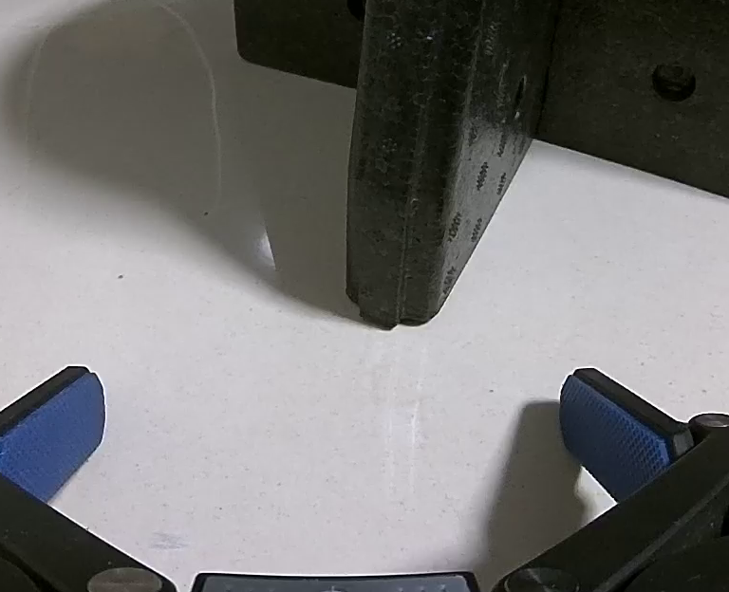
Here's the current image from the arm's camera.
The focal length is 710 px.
Q: Where along the depth axis is the spot at x=137, y=497, counting from the camera? A rough figure will do.
A: About 144 millimeters.
Q: Where along the depth axis is the spot at x=545, y=468, counting from the camera? A rough figure will do.
A: About 153 millimeters.
Q: Where along the depth axis is the spot at x=28, y=548, counting from the camera? A rough figure will do.
A: About 68 millimeters.
Q: Where along the depth axis is the spot at x=275, y=233, counting from the camera? A rough figure will do.
A: About 206 millimeters.
Q: Where along the depth axis is the spot at x=271, y=390, counting from the camera? A rough figure will do.
A: About 167 millimeters.
Q: Where along the depth axis is the spot at x=241, y=130, counting from the camera? A rough figure will do.
A: About 244 millimeters.
Q: Depth reading at the spot at x=156, y=538? A rough figure will do.
A: 138 millimeters from the camera.
Q: Can you estimate how far the spot at x=137, y=497 is from the spot at x=271, y=390? A rough figure will do.
A: approx 41 millimeters
